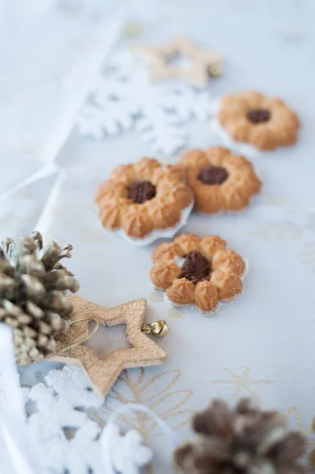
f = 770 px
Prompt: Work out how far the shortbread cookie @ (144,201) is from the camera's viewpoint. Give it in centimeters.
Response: 47.6

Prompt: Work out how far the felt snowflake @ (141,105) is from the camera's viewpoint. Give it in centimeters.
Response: 57.1

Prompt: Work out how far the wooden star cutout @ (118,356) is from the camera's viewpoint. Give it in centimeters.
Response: 40.4

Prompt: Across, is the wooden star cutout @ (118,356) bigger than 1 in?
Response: Yes.

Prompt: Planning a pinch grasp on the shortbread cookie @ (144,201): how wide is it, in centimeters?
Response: 5.9

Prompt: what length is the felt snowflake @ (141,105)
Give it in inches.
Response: 3.5

